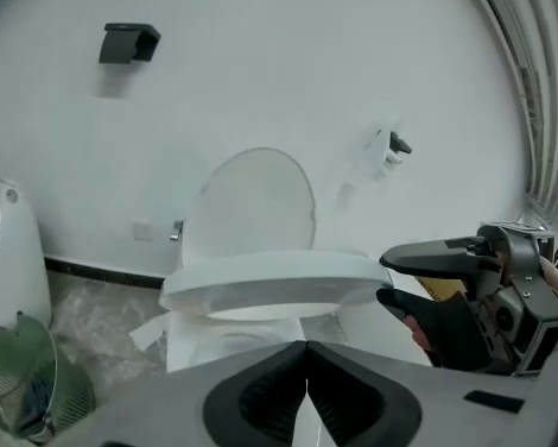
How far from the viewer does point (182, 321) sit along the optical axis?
0.394 metres

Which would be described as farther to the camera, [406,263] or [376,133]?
[376,133]

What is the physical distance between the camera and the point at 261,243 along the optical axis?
495mm

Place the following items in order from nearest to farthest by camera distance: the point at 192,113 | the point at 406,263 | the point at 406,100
the point at 406,263 → the point at 192,113 → the point at 406,100

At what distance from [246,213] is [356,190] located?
2.178ft

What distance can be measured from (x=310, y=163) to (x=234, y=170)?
44.9 centimetres

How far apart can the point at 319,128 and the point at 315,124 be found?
2.9 cm

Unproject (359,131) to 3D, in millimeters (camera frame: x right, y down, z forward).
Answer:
(350, -434, 746)

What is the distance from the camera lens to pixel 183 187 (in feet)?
2.339

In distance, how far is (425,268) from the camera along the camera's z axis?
124mm

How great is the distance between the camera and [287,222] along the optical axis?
0.499m

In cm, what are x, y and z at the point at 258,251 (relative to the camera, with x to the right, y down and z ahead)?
(-5.9, 7.7, 49.8)

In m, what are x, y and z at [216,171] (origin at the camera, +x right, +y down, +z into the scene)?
(-0.146, -0.122, 0.420)

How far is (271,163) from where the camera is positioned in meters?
0.450

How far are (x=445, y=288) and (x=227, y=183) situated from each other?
4.801 ft

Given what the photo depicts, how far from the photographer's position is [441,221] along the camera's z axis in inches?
46.68

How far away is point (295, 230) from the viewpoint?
509 millimetres

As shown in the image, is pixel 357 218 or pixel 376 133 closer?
pixel 376 133

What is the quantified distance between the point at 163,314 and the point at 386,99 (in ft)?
4.882

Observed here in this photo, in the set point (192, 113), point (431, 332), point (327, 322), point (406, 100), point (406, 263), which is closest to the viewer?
point (431, 332)

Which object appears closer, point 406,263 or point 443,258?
point 443,258

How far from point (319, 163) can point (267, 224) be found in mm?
460

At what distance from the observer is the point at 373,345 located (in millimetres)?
775
